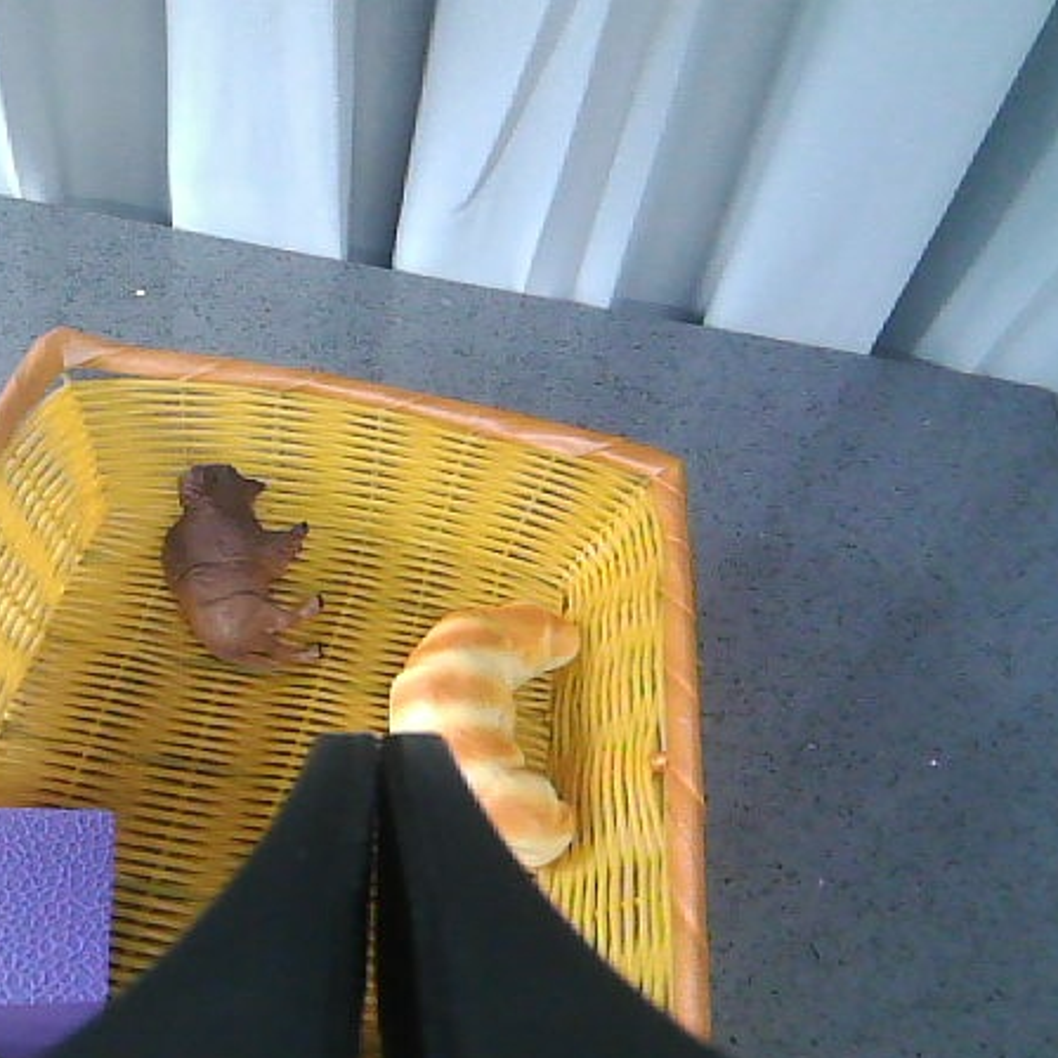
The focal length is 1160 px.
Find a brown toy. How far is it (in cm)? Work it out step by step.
Location: (225, 560)
Edge pixels: (219, 466), (258, 670)
Span in the image = √((258 − 219)² + (670 − 466)²) = 208 px
Physical span ≈ 8.9 cm
Distance = focal length × physical span / span in the image = 1160 × 8.9 / 208 = 49.6 cm
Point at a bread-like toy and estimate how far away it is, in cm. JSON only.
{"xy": [456, 686], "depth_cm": 44.0}
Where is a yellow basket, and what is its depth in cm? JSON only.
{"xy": [24, 669], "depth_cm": 45.9}
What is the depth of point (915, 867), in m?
0.470
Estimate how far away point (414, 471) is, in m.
0.517
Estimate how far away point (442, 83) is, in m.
0.576
